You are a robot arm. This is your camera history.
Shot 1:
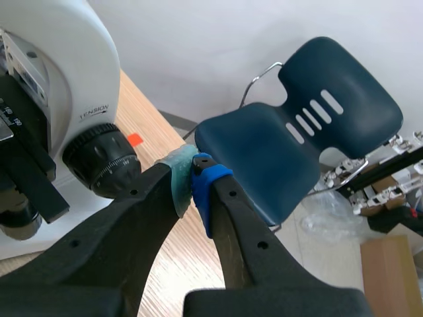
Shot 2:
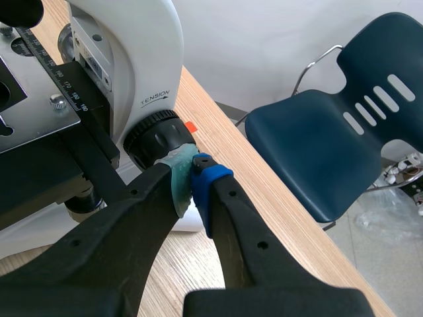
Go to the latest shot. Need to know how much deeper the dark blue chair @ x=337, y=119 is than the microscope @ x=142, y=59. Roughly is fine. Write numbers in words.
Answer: Eighty-eight centimetres.
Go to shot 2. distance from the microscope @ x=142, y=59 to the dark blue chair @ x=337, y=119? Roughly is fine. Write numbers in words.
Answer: One hundred three centimetres.
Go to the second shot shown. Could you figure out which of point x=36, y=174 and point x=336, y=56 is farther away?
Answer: Point x=336, y=56.
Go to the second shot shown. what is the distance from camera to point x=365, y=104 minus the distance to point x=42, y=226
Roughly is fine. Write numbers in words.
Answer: Seventy-five centimetres.
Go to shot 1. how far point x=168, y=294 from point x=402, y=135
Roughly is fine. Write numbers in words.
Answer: One hundred fifty-six centimetres.
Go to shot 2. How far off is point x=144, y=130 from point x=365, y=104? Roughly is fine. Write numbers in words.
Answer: One hundred one centimetres.
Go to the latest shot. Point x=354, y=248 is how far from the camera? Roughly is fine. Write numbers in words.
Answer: One hundred thirty-four centimetres.
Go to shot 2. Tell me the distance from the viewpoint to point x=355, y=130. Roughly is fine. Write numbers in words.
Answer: One hundred three centimetres.
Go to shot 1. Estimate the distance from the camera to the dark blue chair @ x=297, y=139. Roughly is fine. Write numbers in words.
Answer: One hundred fourteen centimetres.
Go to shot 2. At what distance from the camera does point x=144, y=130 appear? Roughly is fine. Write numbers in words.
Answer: Twenty centimetres.
